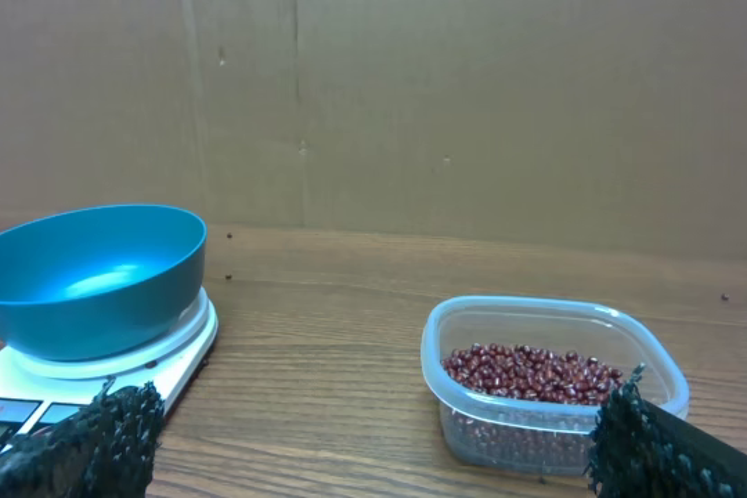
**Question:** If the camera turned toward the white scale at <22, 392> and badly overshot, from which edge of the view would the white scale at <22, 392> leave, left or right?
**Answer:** right

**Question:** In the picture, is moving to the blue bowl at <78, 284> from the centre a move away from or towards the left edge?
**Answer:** towards

